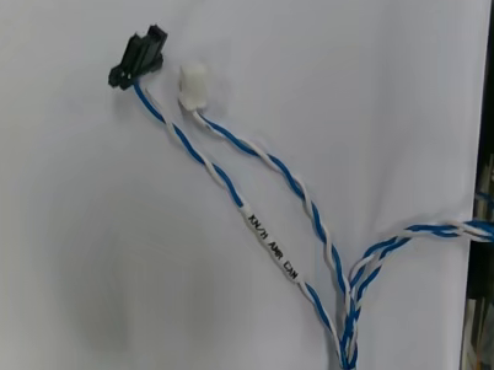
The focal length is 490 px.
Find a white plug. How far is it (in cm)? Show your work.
Pixel: (192, 82)
Edge pixels: (192, 63), (192, 111)
Span in the image = 111 - 63 = 48 px
Actual span ≈ 1.0 cm
Depth = focal length × actual span / span in the image = 490 × 1.0 / 48 = 10.2 cm
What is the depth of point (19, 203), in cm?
11.1
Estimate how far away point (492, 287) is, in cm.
12.0
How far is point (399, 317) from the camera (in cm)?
12.1
